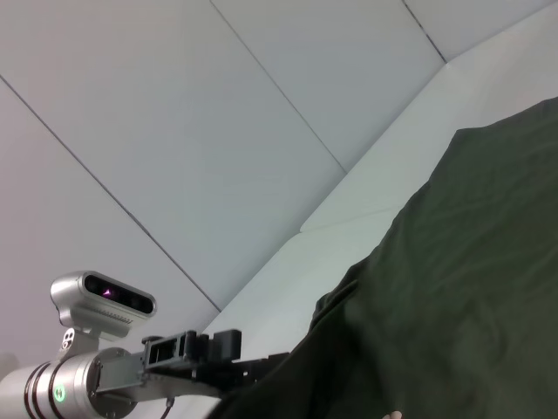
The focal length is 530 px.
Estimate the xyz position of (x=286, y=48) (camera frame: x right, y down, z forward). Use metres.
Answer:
(0.005, -0.327, 1.061)

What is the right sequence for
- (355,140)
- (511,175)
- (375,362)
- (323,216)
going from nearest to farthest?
1. (375,362)
2. (511,175)
3. (323,216)
4. (355,140)

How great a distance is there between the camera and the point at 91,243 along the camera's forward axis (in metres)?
0.851

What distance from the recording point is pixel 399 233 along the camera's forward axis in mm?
627

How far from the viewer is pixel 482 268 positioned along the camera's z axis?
0.455m

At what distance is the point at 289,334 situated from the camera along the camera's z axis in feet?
2.094

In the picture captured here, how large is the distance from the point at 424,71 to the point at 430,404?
985 millimetres

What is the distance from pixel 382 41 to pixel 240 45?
33.5 centimetres

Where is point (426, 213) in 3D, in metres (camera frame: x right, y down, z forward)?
(0.168, 0.002, 0.622)

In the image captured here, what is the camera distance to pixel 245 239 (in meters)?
0.975

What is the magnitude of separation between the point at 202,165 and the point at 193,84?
150mm

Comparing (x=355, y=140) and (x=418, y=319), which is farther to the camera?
(x=355, y=140)

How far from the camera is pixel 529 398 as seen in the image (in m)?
0.310

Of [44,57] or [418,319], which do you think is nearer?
[418,319]

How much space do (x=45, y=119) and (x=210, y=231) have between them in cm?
32.2

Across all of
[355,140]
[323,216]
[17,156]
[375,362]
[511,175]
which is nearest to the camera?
[375,362]

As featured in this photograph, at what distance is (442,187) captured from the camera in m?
0.653

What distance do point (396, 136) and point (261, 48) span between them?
313mm

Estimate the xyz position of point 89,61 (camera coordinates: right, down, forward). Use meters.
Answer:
(-0.322, -0.249, 0.883)

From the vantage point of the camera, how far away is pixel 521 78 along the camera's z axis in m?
0.795

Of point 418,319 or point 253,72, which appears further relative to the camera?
point 253,72

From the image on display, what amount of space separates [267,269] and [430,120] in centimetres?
39.7

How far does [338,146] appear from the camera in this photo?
3.592ft
